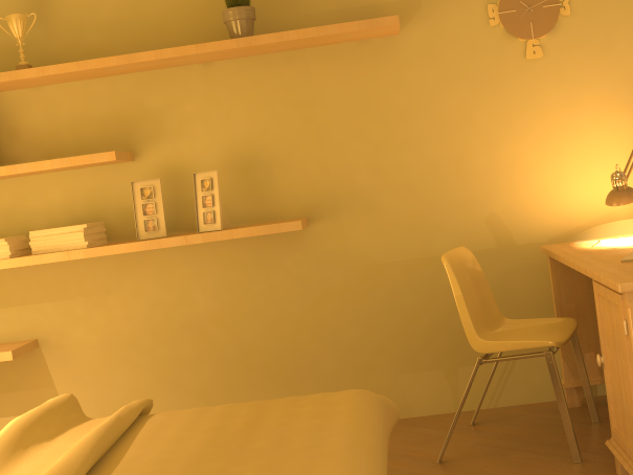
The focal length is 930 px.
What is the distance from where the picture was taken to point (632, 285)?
2.68 metres

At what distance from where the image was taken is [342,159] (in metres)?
4.21

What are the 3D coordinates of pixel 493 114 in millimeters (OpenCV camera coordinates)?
(795, -553, 4146)

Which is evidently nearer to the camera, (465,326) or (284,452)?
(284,452)

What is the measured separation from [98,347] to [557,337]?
211 centimetres

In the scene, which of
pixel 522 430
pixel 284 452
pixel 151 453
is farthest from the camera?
pixel 522 430

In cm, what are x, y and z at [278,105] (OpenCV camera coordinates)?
(-17, -60, 422)

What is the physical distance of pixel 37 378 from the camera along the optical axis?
4.39 meters

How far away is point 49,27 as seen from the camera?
14.0 ft

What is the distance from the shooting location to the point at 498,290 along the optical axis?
4.20 m

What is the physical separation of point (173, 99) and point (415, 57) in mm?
1124

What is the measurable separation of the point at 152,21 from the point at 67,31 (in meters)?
0.40

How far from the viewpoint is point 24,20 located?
413cm

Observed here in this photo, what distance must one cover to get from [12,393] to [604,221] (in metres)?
2.85

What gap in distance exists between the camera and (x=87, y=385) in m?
4.38

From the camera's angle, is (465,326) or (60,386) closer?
(465,326)

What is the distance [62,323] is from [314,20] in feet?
6.00

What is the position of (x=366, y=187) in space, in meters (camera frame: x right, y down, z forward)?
(0.23, -0.23, 4.21)

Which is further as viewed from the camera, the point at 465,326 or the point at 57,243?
the point at 57,243

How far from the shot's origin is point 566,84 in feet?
13.5

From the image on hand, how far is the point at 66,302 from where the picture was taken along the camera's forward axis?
14.3 ft

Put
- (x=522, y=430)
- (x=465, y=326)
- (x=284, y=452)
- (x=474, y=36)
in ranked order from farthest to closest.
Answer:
(x=474, y=36) → (x=522, y=430) → (x=465, y=326) → (x=284, y=452)

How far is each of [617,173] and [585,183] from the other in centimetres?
47
